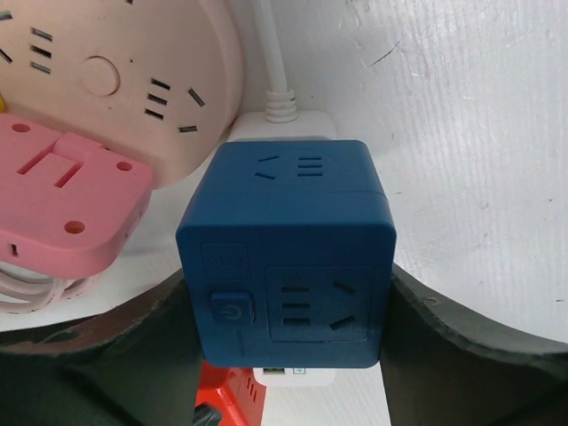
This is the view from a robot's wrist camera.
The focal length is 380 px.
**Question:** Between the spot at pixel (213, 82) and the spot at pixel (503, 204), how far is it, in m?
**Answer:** 0.153 m

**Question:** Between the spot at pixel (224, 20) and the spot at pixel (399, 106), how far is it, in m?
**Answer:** 0.083 m

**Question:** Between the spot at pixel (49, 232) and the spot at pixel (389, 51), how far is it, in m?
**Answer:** 0.145 m

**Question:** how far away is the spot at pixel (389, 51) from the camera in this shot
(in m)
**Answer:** 0.161 m

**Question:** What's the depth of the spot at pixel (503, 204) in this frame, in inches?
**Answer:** 7.5 in

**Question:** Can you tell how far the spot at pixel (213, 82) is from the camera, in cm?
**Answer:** 14.6 cm

